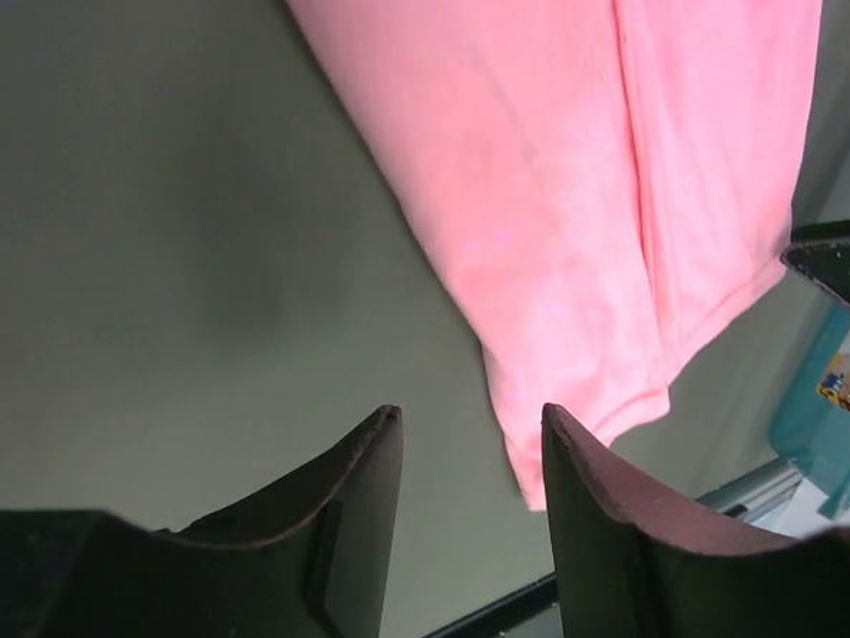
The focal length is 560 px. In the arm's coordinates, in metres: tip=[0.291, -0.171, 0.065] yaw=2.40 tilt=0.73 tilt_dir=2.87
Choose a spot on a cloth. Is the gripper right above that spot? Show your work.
Cloth: pixel (588, 158)
Spot straight below the gripper: (372, 337)
Error right in the image: about 0.088 m
Error up in the image: about 0.046 m
Image right, in the arm's axes = (cos(yaw), sin(yaw)) = (cos(2.40), sin(2.40)) = (-0.737, 0.675)
Image up, in the arm's axes = (-sin(yaw), cos(yaw)) = (-0.675, -0.737)
Move = error right * image right + error up * image up = 0.088 * (-0.737, 0.675) + 0.046 * (-0.675, -0.737) = (-0.096, 0.025) m
Goal = tip + move = (0.291, -0.171) + (-0.096, 0.025) = (0.195, -0.146) m
Length of the move = sqrt((-0.096)^2 + 0.025^2) = 0.099 m
Lined up (within 0.02 m)? 0.099 >= 0.02, so no
